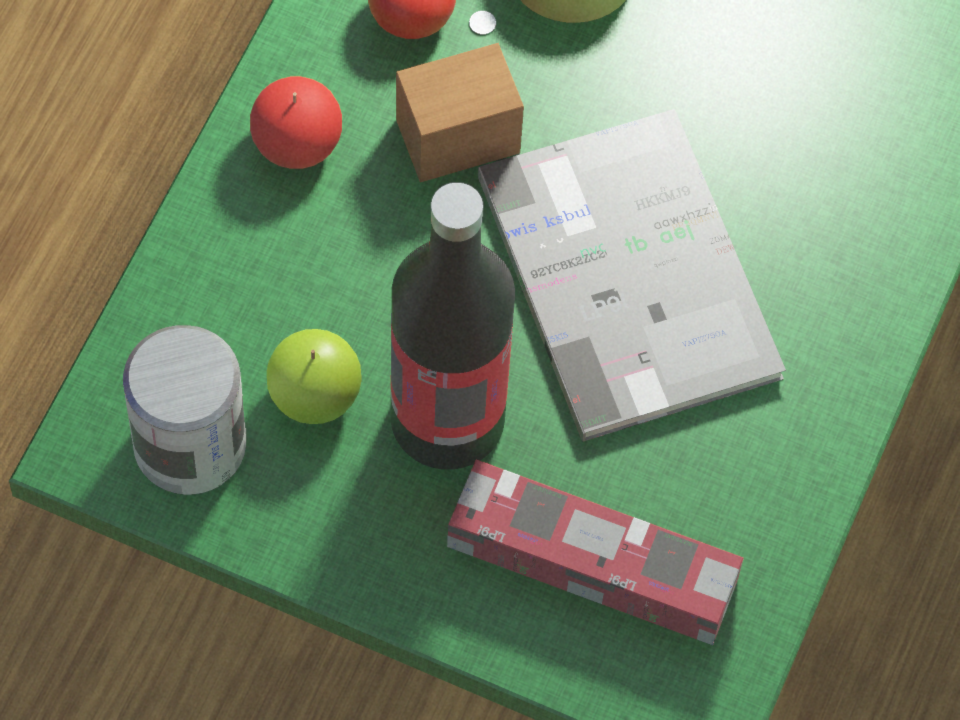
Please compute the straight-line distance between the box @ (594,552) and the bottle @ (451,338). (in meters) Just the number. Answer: 0.20
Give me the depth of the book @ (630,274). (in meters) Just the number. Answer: 2.29
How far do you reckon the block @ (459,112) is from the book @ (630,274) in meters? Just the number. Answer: 0.16
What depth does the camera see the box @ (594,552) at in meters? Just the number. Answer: 2.18
